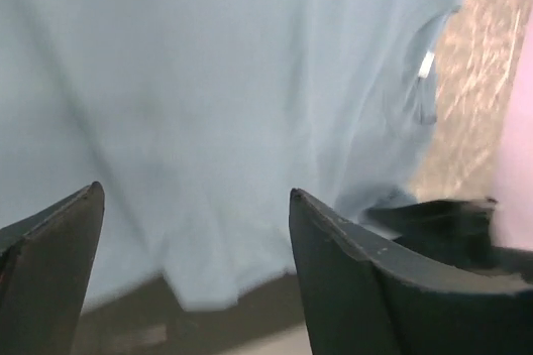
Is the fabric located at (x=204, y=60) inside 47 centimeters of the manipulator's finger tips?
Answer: Yep.
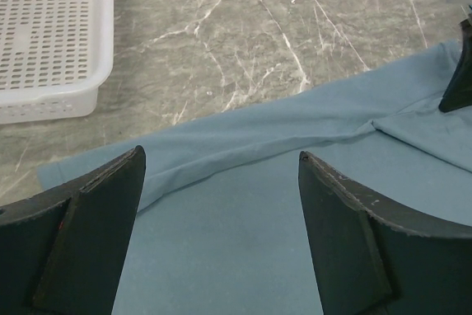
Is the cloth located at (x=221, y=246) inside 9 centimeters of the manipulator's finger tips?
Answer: Nope.
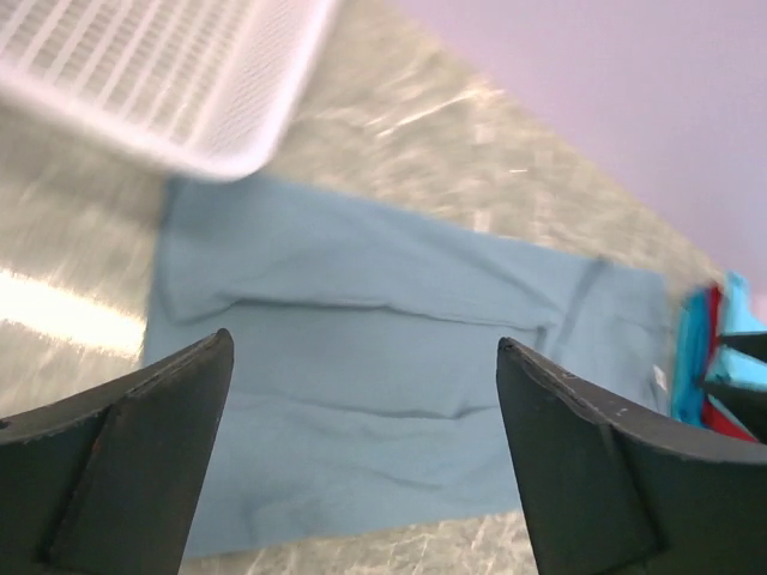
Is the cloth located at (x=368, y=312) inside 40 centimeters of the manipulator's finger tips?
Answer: Yep.
